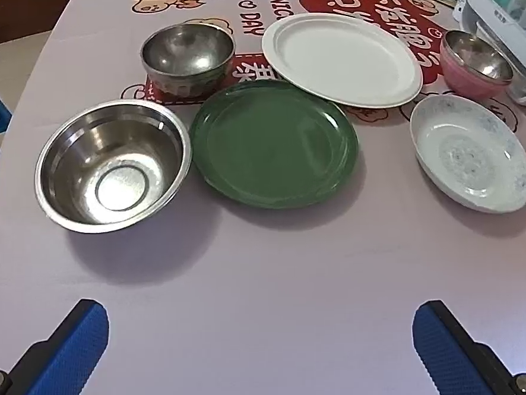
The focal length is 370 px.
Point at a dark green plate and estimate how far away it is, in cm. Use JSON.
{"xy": [273, 145], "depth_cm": 38.6}
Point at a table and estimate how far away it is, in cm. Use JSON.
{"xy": [259, 332], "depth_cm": 29.1}
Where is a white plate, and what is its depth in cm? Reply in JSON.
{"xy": [343, 59], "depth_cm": 48.6}
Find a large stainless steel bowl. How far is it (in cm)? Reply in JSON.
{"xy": [113, 165], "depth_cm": 37.0}
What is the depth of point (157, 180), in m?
0.36
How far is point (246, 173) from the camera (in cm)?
36.5
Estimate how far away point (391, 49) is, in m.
0.50
